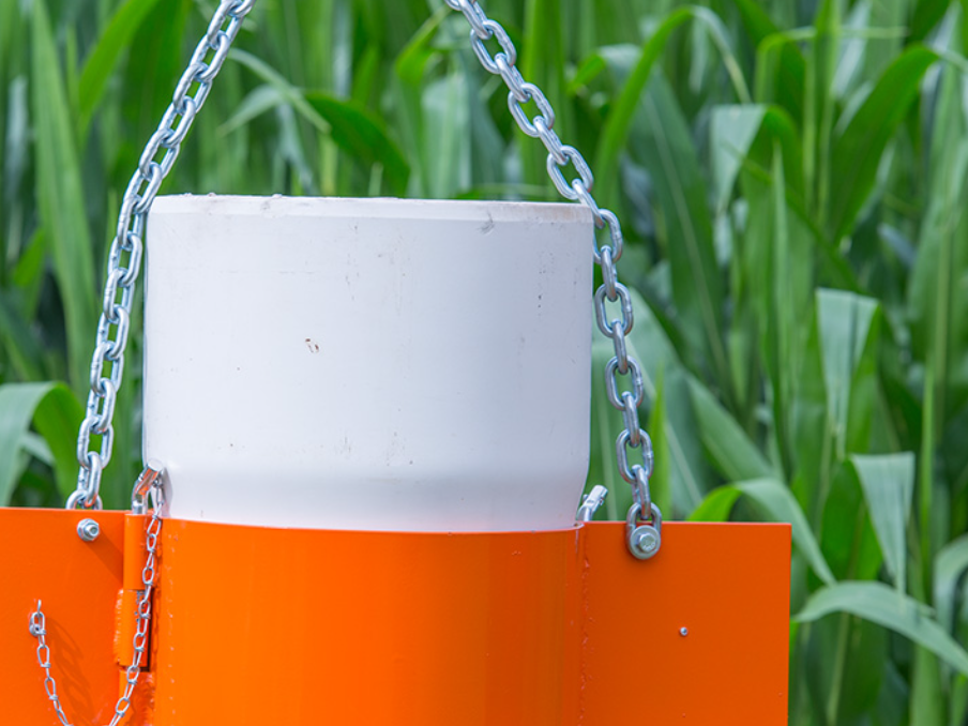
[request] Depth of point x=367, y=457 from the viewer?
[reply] About 102.9 centimeters.
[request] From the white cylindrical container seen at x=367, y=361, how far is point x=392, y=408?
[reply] roughly 2.7 centimeters
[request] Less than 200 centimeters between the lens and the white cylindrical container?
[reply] yes
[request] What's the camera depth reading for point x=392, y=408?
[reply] I'd estimate 103.0 centimeters.
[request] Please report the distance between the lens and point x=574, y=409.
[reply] The depth is 108.8 centimeters.
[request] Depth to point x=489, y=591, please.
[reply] Depth: 103.5 centimeters.
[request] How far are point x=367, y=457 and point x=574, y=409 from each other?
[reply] ~12.7 centimeters
